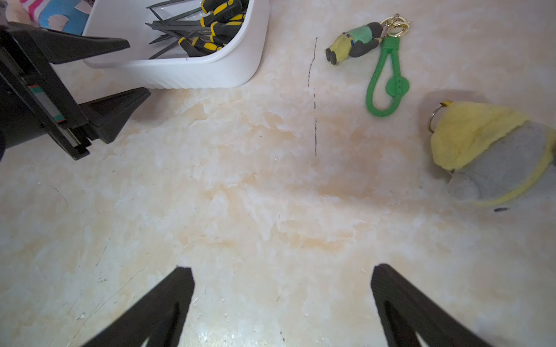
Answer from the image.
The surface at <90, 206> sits 11 inches from the camera.
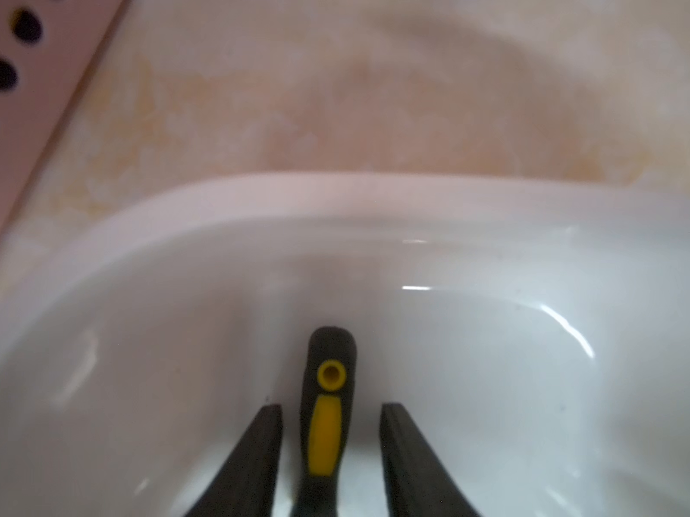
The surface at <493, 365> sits 4 inches from the camera.
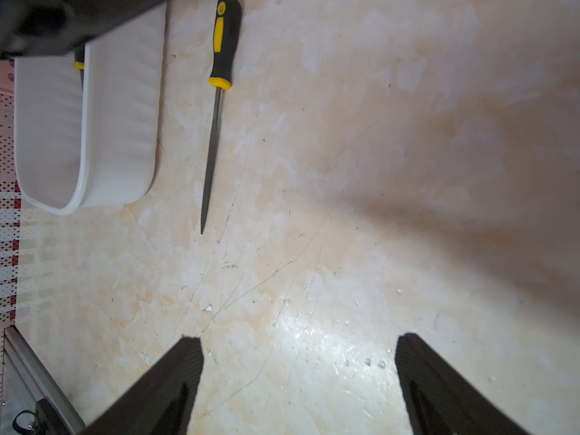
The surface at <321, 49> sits 6 inches from the camera.
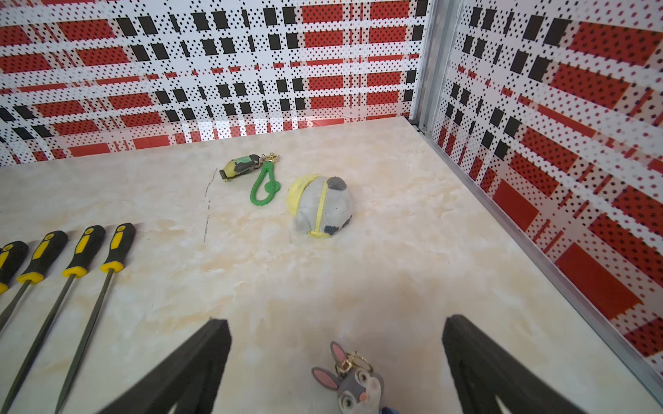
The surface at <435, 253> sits 10 inches from the camera.
